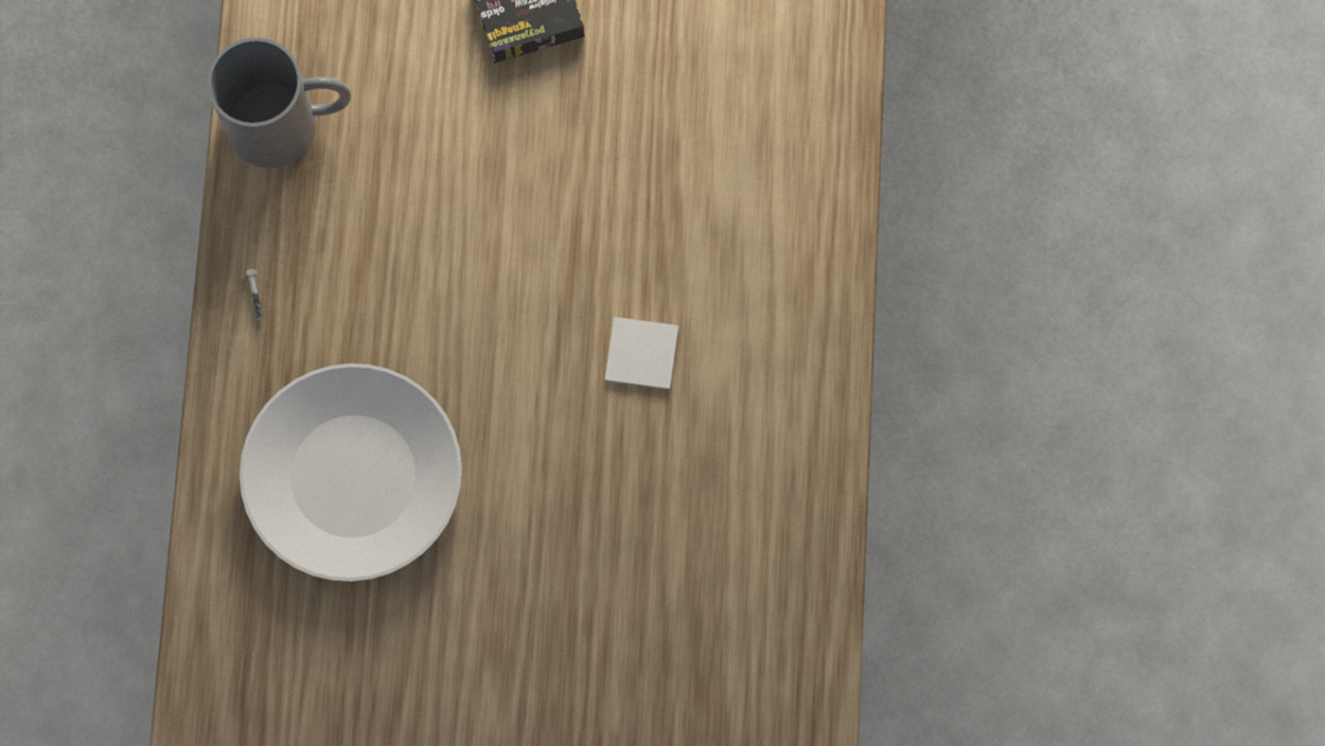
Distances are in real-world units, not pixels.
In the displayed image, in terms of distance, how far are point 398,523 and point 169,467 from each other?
0.802 metres

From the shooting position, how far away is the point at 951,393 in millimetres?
3120

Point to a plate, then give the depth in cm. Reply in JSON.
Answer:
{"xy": [350, 471], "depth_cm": 237.1}

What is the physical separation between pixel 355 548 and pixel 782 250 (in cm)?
45.0

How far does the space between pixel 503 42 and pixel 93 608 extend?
95.7 centimetres

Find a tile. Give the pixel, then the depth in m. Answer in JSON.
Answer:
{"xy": [641, 353], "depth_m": 2.396}

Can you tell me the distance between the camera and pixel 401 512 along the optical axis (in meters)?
2.364

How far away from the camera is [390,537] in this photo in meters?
2.354

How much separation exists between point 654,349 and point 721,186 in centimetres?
16.0

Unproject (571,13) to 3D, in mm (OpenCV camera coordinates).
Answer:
(-80, -316, 2445)

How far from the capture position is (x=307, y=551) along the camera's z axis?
234.4 cm

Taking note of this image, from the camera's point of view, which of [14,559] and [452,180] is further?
[14,559]

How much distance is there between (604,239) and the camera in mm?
2425

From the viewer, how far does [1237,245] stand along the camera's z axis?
3.163 m

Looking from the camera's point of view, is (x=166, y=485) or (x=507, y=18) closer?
(x=507, y=18)

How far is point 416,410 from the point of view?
93.38 inches

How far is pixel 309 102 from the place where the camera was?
2.392 meters

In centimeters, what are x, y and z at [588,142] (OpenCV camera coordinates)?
(-6.5, -20.3, 244.6)
